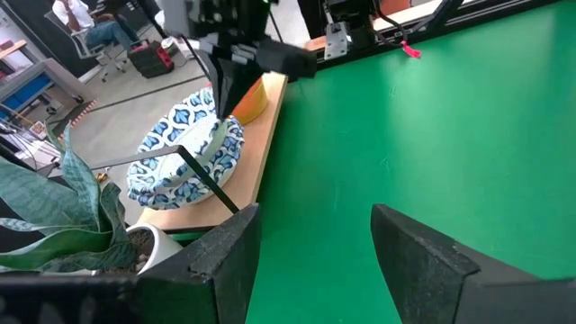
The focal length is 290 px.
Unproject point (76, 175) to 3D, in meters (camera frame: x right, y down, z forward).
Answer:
(-0.227, 0.011, 0.306)

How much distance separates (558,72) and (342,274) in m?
0.410

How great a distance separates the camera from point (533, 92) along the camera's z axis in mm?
394

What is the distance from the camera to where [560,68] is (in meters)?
0.404

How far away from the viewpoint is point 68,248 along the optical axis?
0.273m

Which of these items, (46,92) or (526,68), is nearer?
(526,68)

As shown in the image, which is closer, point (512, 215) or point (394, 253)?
point (394, 253)

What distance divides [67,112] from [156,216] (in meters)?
4.692

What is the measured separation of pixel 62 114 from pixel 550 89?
5042 mm

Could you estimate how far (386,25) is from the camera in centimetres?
64.2

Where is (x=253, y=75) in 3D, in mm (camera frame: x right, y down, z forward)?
(-41, -100, 325)

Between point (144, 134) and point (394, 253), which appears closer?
point (394, 253)

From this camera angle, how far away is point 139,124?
3.023 meters

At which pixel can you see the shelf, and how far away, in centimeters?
(256, 148), 46.0 centimeters

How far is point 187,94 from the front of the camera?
3.099 metres

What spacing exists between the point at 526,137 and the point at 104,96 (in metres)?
4.833

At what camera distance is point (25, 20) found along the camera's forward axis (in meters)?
4.064

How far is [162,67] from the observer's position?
370.2 cm
